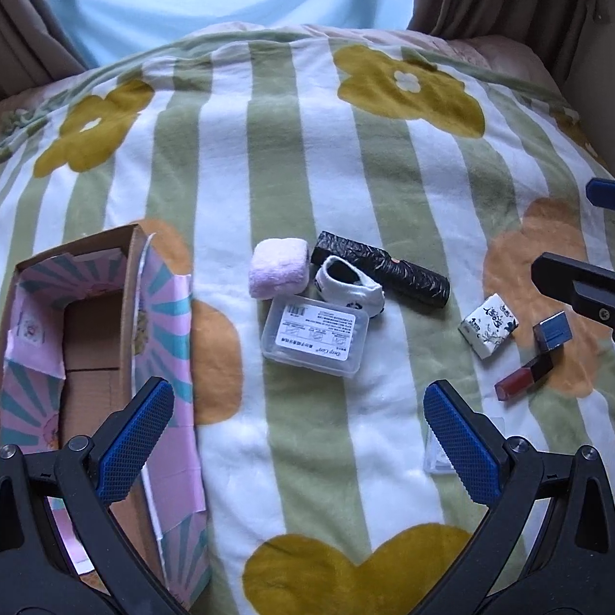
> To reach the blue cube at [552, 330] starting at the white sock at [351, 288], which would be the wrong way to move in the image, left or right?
left
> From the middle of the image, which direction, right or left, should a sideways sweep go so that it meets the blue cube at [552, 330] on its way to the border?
right
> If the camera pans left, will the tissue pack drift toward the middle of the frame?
no
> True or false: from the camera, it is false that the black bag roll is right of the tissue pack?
true
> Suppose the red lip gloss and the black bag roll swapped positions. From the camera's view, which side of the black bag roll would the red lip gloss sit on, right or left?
left
